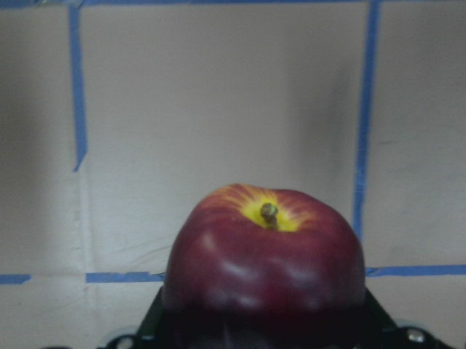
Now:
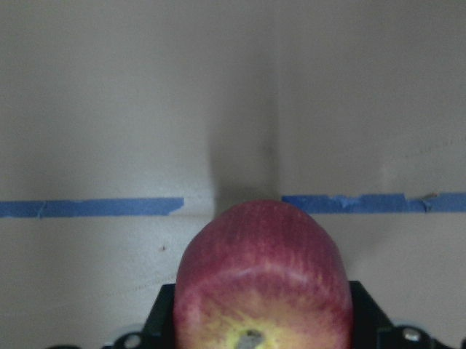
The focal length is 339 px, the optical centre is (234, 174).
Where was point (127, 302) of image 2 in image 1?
out of view
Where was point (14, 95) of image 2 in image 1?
out of view
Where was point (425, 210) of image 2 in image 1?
[148, 281]
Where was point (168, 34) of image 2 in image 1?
[8, 192]
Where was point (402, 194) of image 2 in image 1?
[136, 273]
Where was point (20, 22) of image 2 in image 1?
out of view
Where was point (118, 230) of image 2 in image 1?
out of view
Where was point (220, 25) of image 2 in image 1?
[35, 189]
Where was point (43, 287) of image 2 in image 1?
out of view
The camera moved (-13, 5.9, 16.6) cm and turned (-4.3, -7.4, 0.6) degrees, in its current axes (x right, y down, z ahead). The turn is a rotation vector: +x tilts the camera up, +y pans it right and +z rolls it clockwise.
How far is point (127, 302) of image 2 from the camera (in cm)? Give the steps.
In image 1: out of view, so can't triangulate
Depth ≈ 19.6 cm
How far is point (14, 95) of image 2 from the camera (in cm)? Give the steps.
In image 1: out of view, so can't triangulate
Depth ≈ 17.3 cm
